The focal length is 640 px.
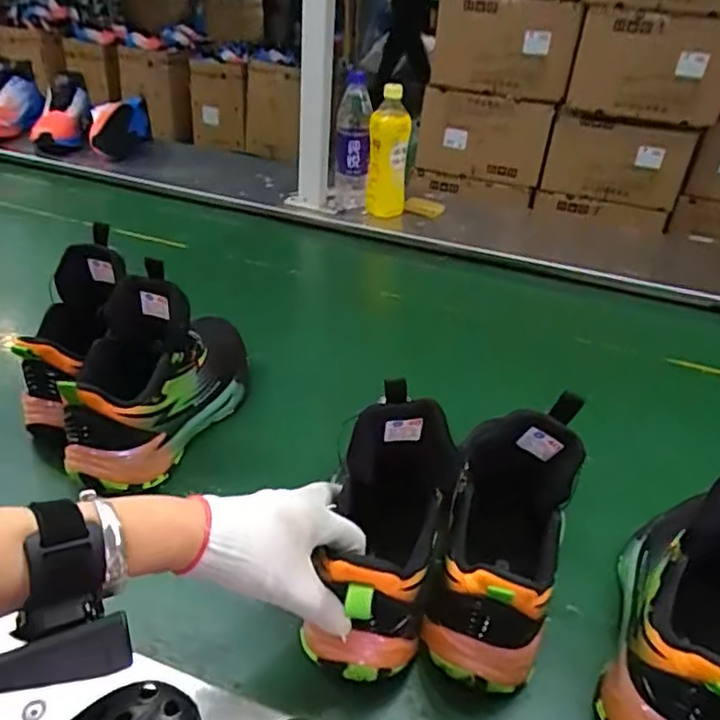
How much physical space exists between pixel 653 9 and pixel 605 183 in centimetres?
57.3

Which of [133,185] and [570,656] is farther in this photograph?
[133,185]

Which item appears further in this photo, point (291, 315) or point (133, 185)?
point (133, 185)

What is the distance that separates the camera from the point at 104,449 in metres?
0.551

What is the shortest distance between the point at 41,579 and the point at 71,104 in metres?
1.220

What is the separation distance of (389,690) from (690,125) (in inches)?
90.62

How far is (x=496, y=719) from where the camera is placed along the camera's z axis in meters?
0.452

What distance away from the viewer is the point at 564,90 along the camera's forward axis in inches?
87.53

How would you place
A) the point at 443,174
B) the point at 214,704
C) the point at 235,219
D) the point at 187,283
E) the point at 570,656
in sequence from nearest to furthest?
the point at 214,704, the point at 570,656, the point at 187,283, the point at 235,219, the point at 443,174

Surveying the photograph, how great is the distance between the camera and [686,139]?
88.98 inches

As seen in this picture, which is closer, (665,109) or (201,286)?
(201,286)

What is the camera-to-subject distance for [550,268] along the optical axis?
3.470 feet

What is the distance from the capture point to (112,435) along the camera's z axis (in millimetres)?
548

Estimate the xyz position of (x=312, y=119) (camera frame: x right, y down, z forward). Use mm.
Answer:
(-83, -419, 1111)

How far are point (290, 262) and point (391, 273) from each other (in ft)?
0.585

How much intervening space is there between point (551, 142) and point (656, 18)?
48.9 cm

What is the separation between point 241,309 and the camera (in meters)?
1.031

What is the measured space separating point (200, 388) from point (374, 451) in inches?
9.89

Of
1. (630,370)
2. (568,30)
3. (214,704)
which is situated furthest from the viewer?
(568,30)

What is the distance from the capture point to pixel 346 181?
1131mm

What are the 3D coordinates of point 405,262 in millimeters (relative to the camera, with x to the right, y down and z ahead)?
(78, -167, 1095)

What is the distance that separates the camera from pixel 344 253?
1065 mm

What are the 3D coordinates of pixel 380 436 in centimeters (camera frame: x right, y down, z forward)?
(1.5, 5.5, 45.9)
